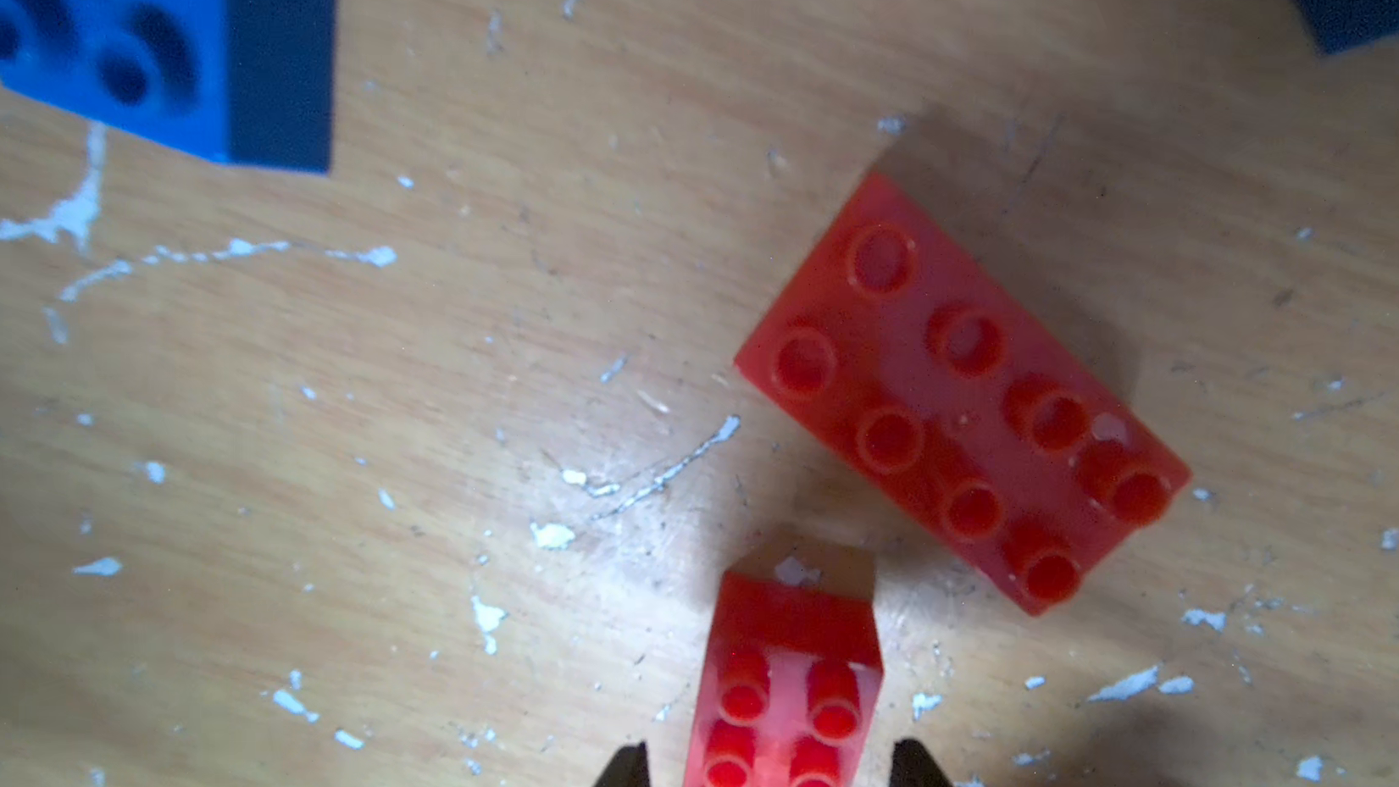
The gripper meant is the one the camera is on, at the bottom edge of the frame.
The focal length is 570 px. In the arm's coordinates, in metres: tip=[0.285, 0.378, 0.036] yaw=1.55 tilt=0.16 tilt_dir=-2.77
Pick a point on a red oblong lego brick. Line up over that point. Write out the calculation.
Red oblong lego brick: pixel (776, 766)
Spot straight below the gripper: (760, 736)
Offset right in the picture ≈ 0.003 m
Offset up in the picture ≈ -0.007 m
Picture right, in the arm's axes = (cos(yaw), sin(yaw)) = (cos(1.55), sin(1.55)) = (0.021, 1.000)
Picture up, in the arm's axes = (-sin(yaw), cos(yaw)) = (-1.000, 0.021)
Move = offset right × picture right + offset up × picture up = 0.003 × (0.021, 1.000) + (-0.007) × (-1.000, 0.021) = (0.007, 0.003) m
Target = tip + move = (0.285, 0.378) + (0.007, 0.003) = (0.292, 0.381) m
Distance to move = √(0.007² + 0.003²) = 0.008 m
Lined up already (within 0.02 m)? 0.008 < 0.02, so yes
